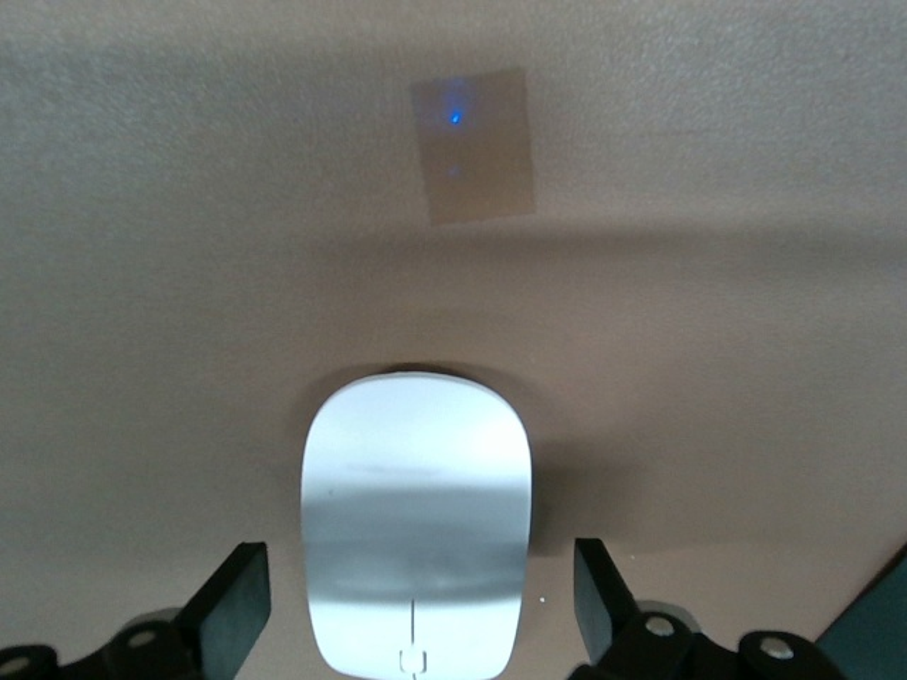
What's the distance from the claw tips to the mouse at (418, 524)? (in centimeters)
2.3
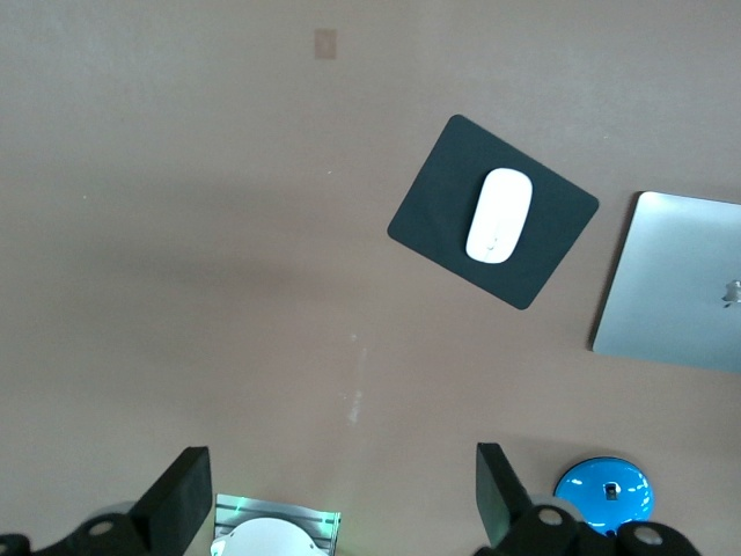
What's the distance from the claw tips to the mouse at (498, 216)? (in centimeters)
42.1
